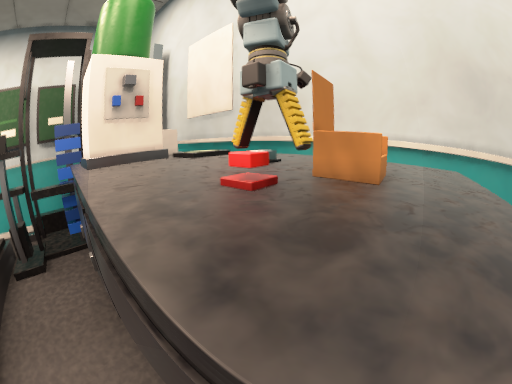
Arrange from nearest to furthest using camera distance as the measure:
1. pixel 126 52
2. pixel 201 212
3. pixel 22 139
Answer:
pixel 201 212 → pixel 126 52 → pixel 22 139

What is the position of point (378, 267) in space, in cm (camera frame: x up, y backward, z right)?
(-4.7, -11.3, 7.7)

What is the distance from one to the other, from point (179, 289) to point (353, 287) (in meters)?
0.09

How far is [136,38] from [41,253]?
2.12 metres

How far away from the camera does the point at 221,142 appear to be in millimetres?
1710

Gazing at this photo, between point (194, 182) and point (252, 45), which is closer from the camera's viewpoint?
point (252, 45)

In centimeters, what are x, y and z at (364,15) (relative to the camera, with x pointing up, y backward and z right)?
(100.7, -80.9, 61.9)

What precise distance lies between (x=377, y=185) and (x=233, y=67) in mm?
1561

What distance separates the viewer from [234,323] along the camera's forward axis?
0.08 m

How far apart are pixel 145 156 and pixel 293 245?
1.01 m

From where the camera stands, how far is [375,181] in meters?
0.35

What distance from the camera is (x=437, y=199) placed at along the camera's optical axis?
0.811 ft

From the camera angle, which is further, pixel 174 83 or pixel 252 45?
pixel 174 83

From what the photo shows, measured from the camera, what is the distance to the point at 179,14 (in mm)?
1830

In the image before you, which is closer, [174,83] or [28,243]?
[28,243]

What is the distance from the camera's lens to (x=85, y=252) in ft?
5.27

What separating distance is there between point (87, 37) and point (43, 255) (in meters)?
2.26

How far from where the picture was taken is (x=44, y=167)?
196.2 centimetres

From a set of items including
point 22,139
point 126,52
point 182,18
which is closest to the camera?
point 126,52

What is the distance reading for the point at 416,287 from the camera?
8.8cm

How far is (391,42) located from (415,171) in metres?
0.80

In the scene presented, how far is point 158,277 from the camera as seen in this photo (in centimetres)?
10.9

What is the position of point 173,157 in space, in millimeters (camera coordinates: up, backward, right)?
(183, -1067, -438)
